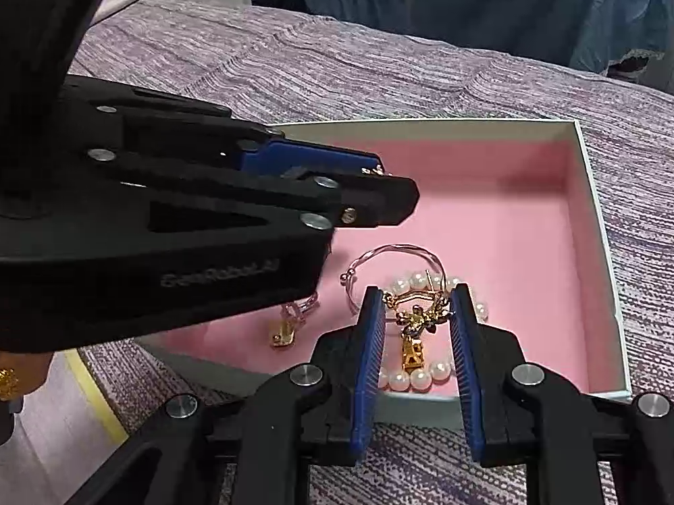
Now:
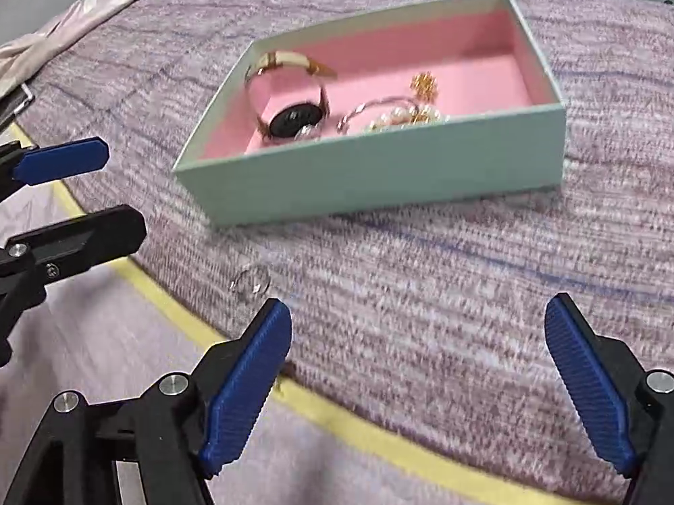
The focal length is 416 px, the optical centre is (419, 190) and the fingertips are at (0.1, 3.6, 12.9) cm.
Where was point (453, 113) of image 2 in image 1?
[486, 301]
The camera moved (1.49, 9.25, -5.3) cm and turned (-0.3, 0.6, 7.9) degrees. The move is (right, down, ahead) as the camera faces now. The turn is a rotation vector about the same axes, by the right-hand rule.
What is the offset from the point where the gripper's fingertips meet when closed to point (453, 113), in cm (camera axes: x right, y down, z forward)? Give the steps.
Match in image 1: (486, 301)
Lens distortion: small
Without the rotation = (486, 301) rotated by (0.3, -0.6, -7.9) degrees = (496, 289)
Disparity in y = 289 - 113 = 176 px
Pixels from centre = 289 - 190 = 99 px
Depth = (focal length * move down - pixels from centre * move ahead) / disparity = (416 * 9.25 - 99 * (-5.3)) / 176 = (3848 - (-524.7)) / 176 = 4372.7 / 176 = 24.8 cm
Right of the camera = (x - centre x) * depth / focal length = (453 - 419) * 24.8 / 416 = 2.0 cm
Down from the camera = (y - centre y) * depth / focal length = (113 - 190) * 24.8 / 416 = -4.6 cm
From the fingertips = (right, down, depth) - fingertips = (2.0, -4.6, 24.8) - (0.1, 3.6, 12.9) = (1.9, -8.2, 11.9) cm
Between the fingers? no
